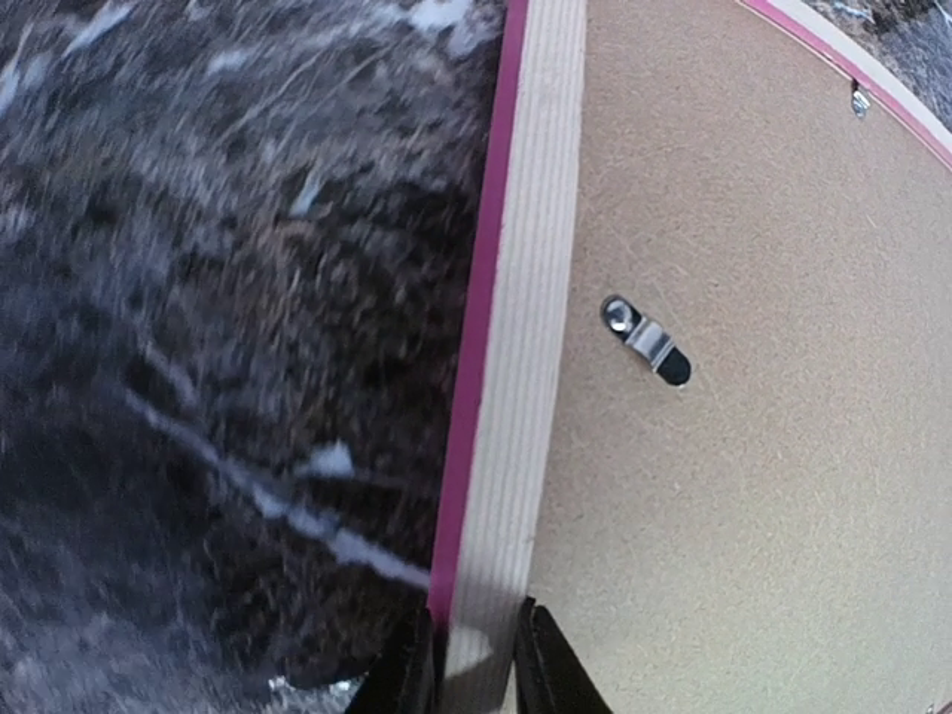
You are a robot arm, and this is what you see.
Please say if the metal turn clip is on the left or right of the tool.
right

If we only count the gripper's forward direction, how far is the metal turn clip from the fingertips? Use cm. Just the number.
4.4

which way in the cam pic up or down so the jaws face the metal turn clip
up

